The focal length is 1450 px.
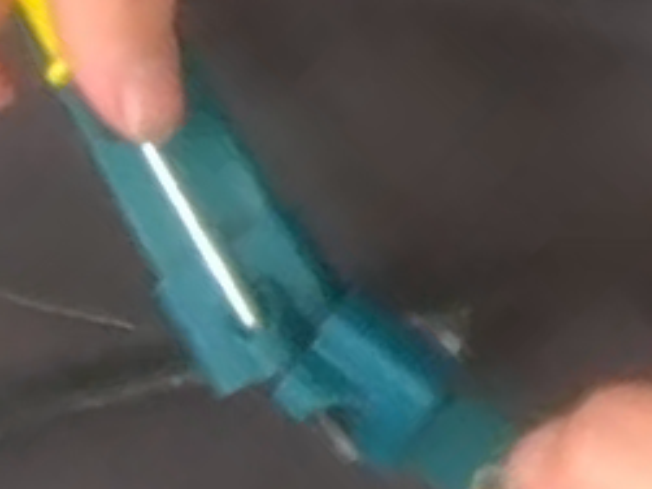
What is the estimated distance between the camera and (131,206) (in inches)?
10.49

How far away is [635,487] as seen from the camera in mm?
208

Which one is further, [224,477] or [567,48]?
[567,48]

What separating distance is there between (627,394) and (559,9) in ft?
0.722

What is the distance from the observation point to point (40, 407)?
349 millimetres

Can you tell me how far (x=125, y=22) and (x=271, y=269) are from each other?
0.053m

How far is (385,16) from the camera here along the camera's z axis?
40.6cm

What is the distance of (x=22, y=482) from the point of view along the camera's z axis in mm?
347

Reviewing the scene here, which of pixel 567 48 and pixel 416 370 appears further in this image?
pixel 567 48

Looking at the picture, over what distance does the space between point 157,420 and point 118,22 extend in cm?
13.7

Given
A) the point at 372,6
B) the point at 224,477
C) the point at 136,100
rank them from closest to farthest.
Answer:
the point at 136,100, the point at 224,477, the point at 372,6

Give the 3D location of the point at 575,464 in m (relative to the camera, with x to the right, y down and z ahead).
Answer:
(0.037, 0.032, 0.214)

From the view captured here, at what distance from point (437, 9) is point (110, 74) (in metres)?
0.184

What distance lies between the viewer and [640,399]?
0.213 m

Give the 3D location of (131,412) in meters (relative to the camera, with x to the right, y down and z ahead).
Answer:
(-0.047, 0.041, 0.351)

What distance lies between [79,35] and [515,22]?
0.648ft

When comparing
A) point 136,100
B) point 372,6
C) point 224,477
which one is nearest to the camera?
point 136,100

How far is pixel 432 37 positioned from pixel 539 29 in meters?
0.031

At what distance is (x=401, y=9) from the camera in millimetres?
408

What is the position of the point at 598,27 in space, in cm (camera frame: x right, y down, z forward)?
(7.6, -6.1, 41.3)

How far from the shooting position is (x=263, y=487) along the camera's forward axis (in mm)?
350

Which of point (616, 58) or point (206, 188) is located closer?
point (206, 188)

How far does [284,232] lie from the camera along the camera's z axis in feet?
0.877
